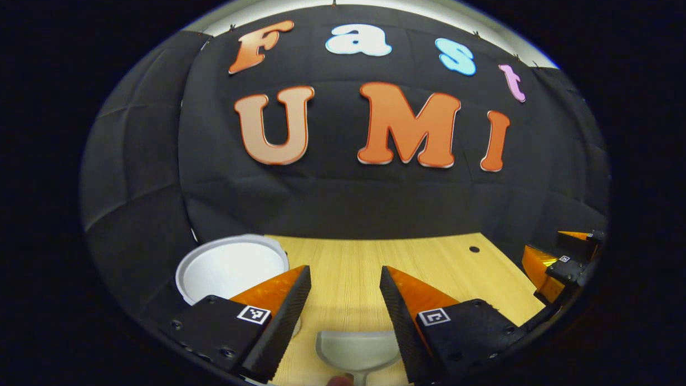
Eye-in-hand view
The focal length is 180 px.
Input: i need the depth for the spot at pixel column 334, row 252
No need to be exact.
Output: It's 485 mm away.
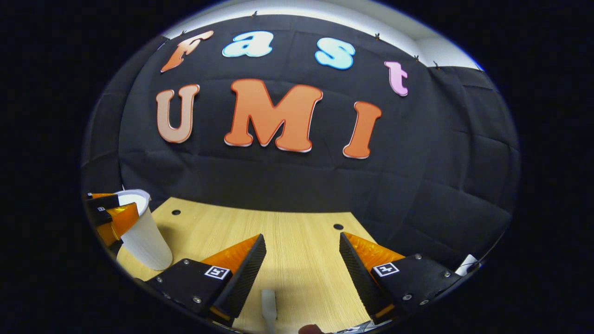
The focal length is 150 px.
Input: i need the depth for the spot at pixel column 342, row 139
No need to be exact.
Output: It's 643 mm away.
